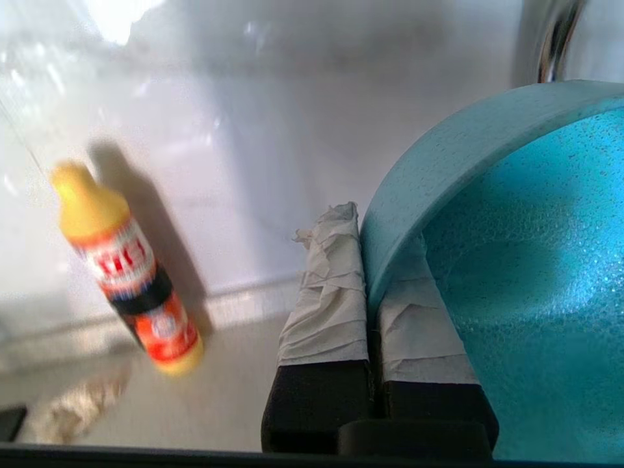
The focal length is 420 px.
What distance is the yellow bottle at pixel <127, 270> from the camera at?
0.405 m
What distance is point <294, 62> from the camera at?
0.395 m
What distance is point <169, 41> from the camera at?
0.375 m
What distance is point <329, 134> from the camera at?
0.437 m
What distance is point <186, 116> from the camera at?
0.412 m
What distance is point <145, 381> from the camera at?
0.489 m
